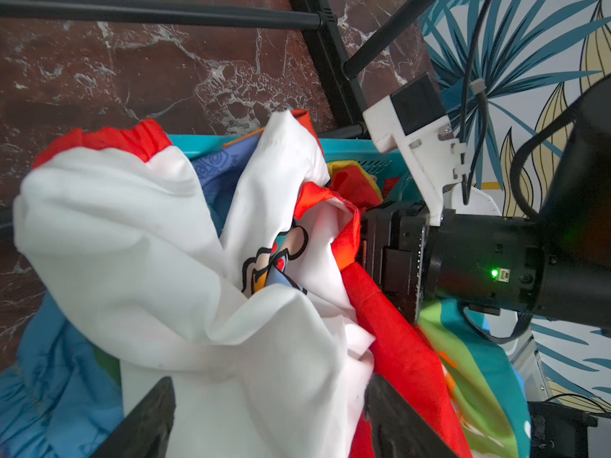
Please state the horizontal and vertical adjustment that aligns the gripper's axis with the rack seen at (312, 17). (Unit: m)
You'd move 0.058 m right and 0.176 m up.
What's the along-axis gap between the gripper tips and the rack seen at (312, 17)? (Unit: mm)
395 mm in the pointing direction.
